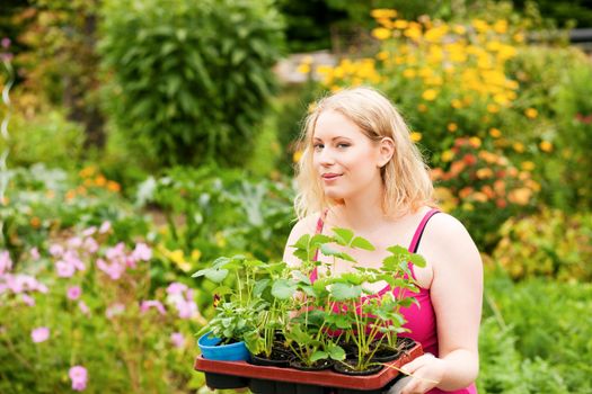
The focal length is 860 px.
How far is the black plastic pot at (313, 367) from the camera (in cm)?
167.2
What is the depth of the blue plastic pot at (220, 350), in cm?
174.0
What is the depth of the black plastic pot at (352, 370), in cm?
164.7
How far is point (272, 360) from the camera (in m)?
1.715
